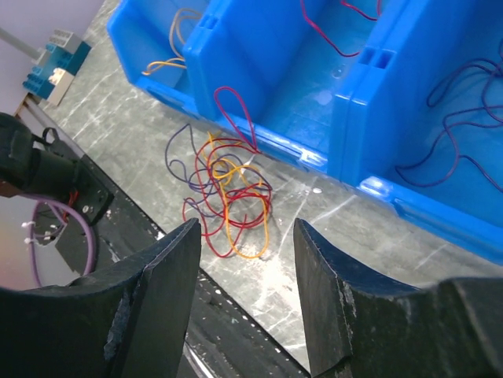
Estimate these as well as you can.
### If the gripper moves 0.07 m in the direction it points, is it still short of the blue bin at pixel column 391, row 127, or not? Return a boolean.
true

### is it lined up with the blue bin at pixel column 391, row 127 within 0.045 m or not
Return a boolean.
false

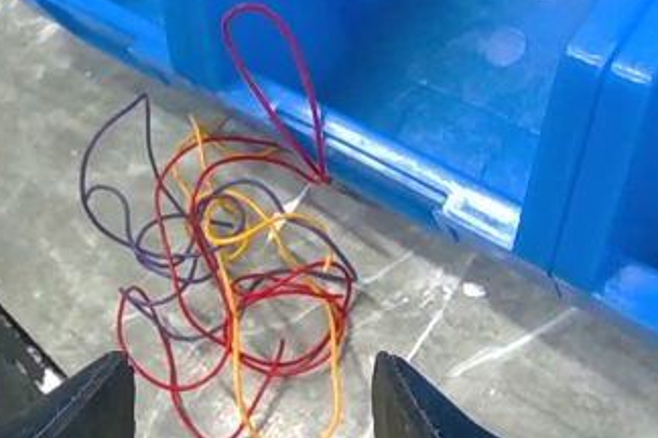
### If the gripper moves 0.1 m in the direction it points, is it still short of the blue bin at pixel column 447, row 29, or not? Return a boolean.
true

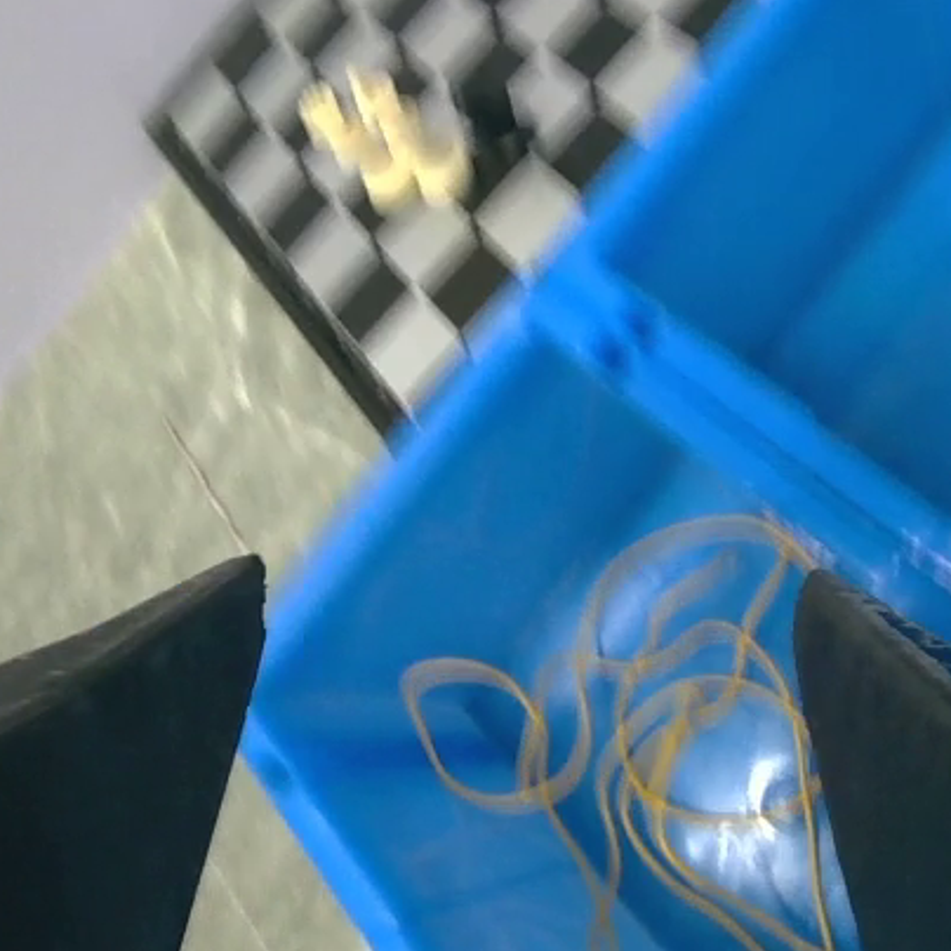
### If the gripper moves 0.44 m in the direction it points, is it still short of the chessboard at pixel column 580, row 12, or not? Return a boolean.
false

